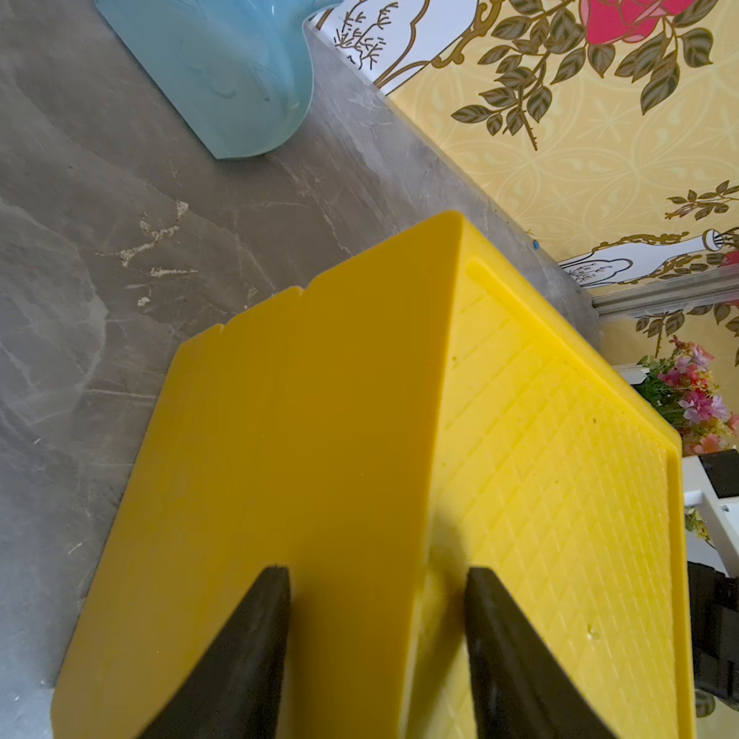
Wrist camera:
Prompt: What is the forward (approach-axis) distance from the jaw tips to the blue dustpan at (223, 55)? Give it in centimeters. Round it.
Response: 31

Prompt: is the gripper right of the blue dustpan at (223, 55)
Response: Yes.

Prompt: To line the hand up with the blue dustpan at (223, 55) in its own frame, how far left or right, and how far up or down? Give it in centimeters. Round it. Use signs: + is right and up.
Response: (-11, 14)

